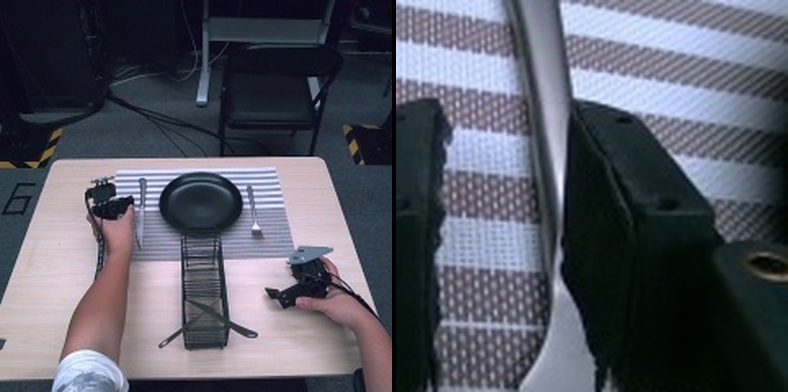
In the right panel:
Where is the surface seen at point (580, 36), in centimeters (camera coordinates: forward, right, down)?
(18.7, -0.3, -4.3)

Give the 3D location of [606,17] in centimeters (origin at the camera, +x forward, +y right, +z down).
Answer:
(19.5, 0.4, -5.0)

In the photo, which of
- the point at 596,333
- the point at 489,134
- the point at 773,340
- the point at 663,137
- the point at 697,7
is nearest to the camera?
the point at 773,340

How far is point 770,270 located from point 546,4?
0.12 m

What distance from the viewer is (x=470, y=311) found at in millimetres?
141

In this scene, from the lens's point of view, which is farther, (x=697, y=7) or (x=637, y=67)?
(x=697, y=7)

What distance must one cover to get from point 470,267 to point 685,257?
0.242 feet

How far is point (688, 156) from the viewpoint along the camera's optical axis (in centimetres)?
18.5

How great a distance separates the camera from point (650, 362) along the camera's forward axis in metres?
0.08

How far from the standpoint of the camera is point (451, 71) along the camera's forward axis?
16.3 centimetres

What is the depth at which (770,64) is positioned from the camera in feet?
0.71

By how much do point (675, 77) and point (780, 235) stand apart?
49 millimetres

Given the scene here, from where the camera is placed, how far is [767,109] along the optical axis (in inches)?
8.13

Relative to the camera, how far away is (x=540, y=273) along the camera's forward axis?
0.497ft

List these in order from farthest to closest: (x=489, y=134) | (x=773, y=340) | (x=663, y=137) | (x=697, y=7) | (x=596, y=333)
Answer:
(x=697, y=7) → (x=663, y=137) → (x=489, y=134) → (x=596, y=333) → (x=773, y=340)

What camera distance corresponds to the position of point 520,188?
0.519ft

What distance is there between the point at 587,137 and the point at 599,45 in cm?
9.9

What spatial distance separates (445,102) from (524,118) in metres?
0.02

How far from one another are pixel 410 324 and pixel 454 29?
0.359 ft

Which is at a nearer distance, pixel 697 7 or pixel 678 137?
pixel 678 137

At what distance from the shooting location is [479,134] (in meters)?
0.16

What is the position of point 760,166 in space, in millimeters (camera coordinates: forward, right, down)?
(195, 43, -9)
